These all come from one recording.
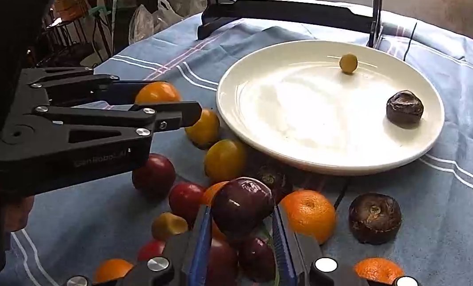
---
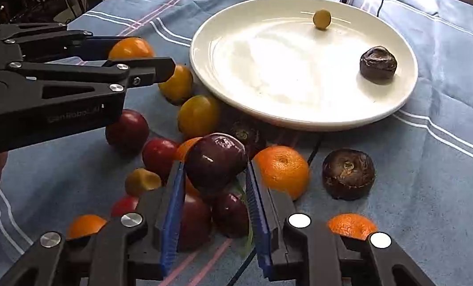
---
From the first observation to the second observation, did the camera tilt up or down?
down
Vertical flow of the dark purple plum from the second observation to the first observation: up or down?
down
